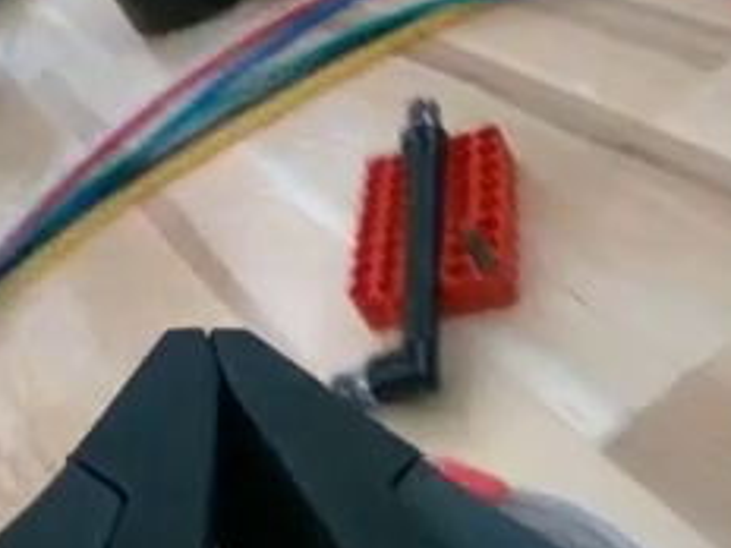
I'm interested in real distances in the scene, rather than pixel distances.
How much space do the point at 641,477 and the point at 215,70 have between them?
0.933ft

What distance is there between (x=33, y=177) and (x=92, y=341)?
138 mm

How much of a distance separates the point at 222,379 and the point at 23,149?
44.2 centimetres

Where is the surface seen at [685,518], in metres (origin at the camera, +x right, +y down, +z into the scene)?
(0.066, 0.052, 0.247)

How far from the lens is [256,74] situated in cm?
45.0

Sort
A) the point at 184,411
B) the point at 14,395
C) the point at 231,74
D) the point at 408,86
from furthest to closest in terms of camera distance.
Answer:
the point at 231,74
the point at 408,86
the point at 14,395
the point at 184,411

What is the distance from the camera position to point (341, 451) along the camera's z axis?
0.265 ft

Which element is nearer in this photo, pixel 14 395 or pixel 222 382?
pixel 222 382

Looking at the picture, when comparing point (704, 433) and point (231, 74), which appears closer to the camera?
point (704, 433)

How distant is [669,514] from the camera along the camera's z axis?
249mm

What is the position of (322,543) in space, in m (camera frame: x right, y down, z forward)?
(-0.003, 0.018, 0.073)

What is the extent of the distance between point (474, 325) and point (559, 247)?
0.034 metres

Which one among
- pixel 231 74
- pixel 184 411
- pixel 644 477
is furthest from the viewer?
pixel 231 74

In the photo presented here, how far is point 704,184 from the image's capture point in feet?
1.017

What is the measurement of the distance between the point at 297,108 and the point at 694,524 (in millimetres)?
232

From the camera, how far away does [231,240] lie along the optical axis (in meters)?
0.378

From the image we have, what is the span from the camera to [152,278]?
382mm

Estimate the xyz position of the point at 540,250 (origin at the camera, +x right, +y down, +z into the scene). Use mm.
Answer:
(48, -7, 317)

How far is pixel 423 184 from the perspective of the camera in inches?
12.71

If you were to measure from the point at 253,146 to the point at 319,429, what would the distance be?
33.9cm

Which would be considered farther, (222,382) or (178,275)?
(178,275)

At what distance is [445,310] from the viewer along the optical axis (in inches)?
12.15

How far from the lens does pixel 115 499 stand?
6.9 centimetres
